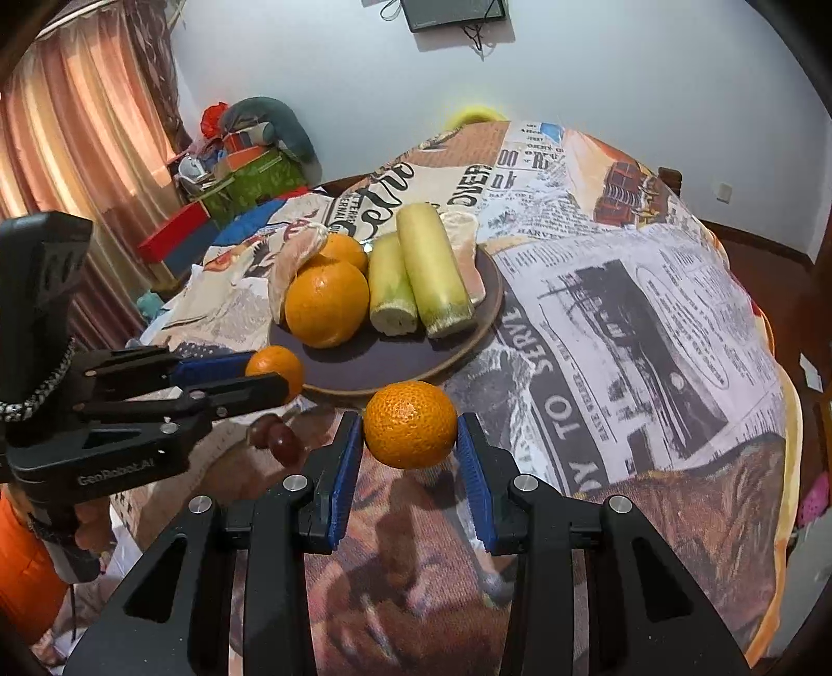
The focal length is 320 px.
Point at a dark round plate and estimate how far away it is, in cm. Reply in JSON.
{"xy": [371, 360], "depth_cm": 22.6}
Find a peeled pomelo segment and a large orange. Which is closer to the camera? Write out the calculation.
Peeled pomelo segment: at (310, 238), depth: about 20.7 cm
Large orange: at (408, 418), depth: about 10.8 cm
Compare the depths: 10.8 < 20.7
Answer: large orange
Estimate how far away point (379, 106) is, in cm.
120.8
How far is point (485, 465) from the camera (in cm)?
8.7
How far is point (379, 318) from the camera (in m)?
0.22
